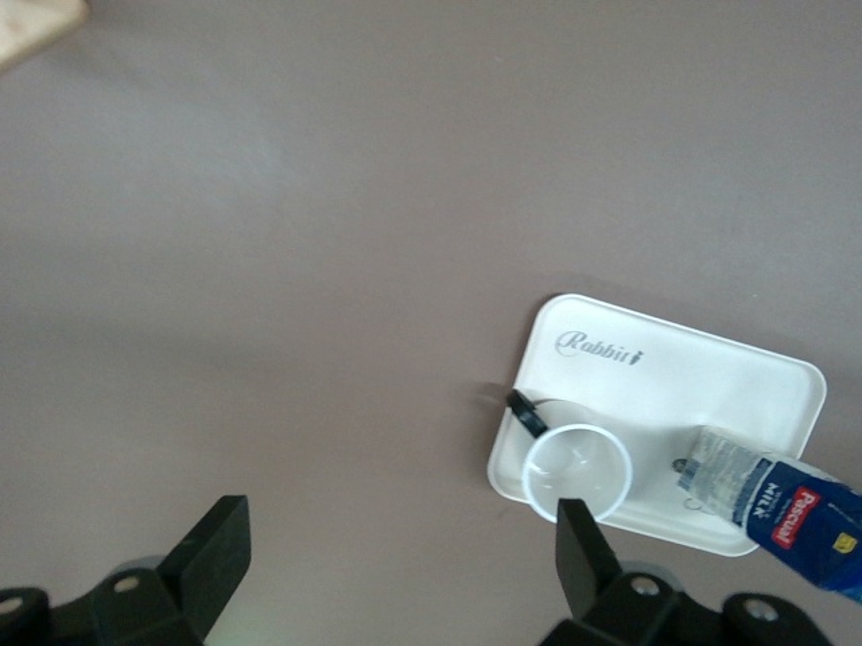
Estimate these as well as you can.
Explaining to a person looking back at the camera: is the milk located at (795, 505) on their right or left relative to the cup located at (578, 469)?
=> left
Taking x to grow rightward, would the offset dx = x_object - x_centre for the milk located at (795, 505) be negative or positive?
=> positive
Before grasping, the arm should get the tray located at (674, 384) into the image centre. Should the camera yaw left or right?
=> right
